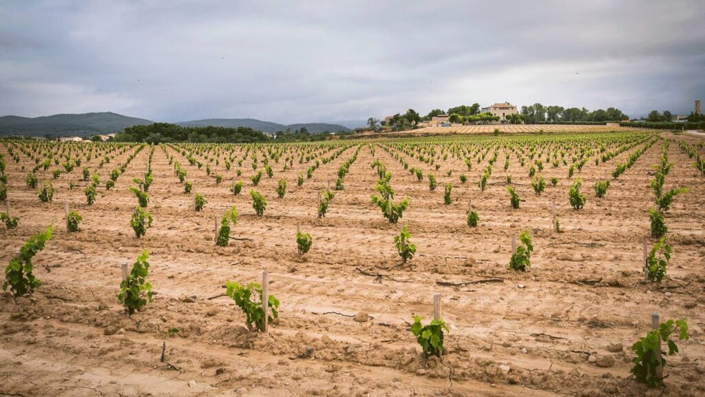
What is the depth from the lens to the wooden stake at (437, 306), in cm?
538.7
